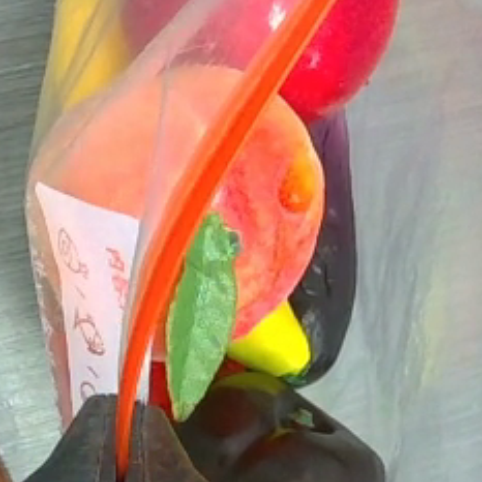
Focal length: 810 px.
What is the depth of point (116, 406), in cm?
14.2
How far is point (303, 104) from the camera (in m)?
0.23
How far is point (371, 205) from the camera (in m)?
0.37
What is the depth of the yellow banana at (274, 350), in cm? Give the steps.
Actual span ≈ 2.1 cm
Opposite edges: (250, 369), (302, 328)
Apparent span = √((302 - 250)² + (369 - 328)²) = 66 px
Distance = focal length · actual span / apparent span = 810 · 2.1 / 66 = 25.8 cm
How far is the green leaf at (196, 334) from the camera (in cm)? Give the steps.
Actual span ≈ 4.3 cm
Opposite edges: (174, 408), (228, 230)
Apparent span = √((228 - 174)² + (408 - 230)²) = 186 px
Distance = focal length · actual span / apparent span = 810 · 4.3 / 186 = 18.7 cm
